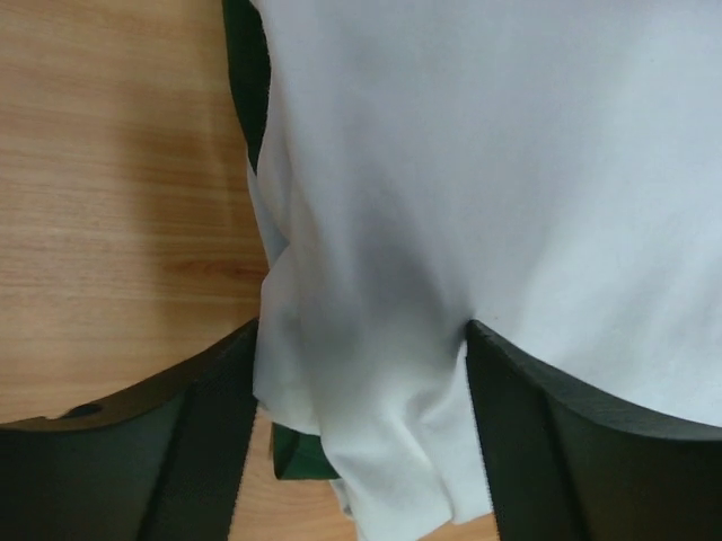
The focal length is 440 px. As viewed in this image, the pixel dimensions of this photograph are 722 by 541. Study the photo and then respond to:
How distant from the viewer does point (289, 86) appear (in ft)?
0.354

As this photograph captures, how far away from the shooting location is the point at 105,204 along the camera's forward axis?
129mm

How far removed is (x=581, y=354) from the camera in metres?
0.173

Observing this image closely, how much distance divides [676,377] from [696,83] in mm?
116

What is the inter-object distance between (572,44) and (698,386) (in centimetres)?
15.6

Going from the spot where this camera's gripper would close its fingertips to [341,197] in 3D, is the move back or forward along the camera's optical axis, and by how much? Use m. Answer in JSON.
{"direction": "back", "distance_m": 0.031}

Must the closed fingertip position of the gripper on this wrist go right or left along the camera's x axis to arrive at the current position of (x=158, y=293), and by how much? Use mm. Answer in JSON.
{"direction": "left", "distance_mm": 68}

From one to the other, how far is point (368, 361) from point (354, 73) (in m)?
0.081

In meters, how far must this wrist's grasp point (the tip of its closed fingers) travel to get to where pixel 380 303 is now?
0.022

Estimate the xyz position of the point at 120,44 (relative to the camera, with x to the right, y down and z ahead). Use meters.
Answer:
(-0.067, -0.062, 0.117)

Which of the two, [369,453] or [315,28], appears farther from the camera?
[369,453]

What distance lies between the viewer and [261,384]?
133 millimetres

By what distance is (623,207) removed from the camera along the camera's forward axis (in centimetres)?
15.6

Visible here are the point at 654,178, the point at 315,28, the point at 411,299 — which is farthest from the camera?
the point at 654,178

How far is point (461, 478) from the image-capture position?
172 mm

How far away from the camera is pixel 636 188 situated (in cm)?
15.5

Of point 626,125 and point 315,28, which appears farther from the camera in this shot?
point 626,125

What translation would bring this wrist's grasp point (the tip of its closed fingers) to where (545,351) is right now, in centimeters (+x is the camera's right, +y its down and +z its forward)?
(6.9, 0.9, 1.9)

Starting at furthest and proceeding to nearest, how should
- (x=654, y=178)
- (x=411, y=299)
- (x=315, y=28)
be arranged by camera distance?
(x=654, y=178) → (x=411, y=299) → (x=315, y=28)

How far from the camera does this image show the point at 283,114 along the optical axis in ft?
0.361

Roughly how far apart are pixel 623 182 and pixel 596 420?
0.113m

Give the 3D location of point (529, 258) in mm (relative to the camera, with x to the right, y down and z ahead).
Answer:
(55, -5, 150)

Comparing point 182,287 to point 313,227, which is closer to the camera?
point 313,227

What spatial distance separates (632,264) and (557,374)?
0.308ft

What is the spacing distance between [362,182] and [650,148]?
0.105 metres

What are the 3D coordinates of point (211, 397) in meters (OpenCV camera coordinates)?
(-0.035, 0.028, 0.098)

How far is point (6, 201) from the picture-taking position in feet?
0.394
